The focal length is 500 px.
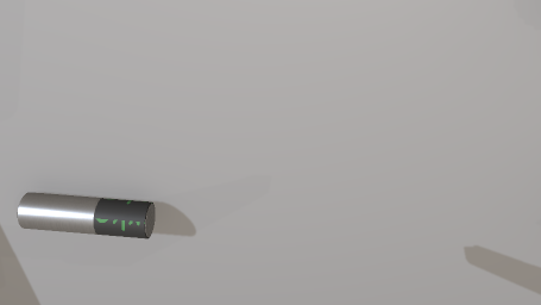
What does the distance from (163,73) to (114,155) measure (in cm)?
4.3

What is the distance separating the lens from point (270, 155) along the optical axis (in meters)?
0.18

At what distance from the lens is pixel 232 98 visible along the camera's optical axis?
165 mm

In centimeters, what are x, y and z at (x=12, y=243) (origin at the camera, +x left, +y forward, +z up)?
(11.5, 22.1, -4.1)

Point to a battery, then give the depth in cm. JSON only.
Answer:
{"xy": [87, 215], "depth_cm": 18.8}

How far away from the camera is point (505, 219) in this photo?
190 mm

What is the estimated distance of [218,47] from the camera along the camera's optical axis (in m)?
0.15

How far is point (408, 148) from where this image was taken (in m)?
0.17

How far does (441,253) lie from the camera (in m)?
0.20

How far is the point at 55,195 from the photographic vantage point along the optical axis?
0.19m

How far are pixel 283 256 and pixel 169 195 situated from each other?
5.6cm

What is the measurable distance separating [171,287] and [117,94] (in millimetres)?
105

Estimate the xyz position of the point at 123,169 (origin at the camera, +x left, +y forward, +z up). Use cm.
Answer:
(5.6, 18.9, -0.7)

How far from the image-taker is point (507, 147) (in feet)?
0.56
